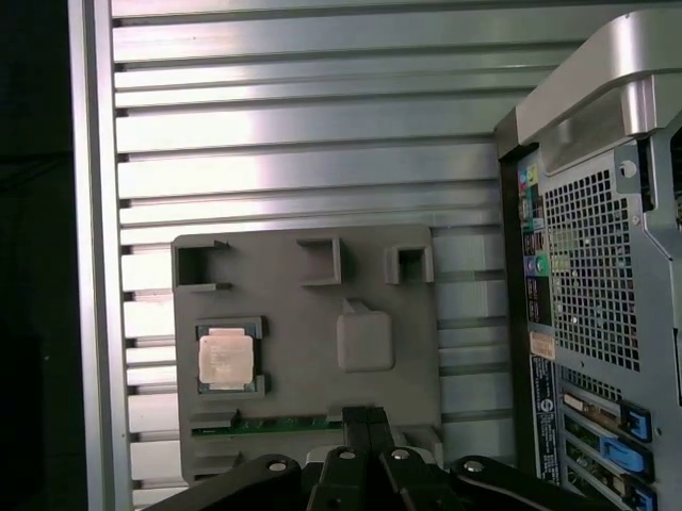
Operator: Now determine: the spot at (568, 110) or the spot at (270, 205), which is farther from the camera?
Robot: The spot at (270, 205).
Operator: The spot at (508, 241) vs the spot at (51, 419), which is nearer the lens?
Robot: The spot at (508, 241).
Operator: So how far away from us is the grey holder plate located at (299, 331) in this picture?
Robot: Roughly 35.4 cm.
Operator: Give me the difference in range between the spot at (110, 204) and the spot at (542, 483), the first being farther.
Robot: Roughly 26.2 cm.
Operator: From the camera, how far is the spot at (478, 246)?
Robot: Roughly 36.4 cm.
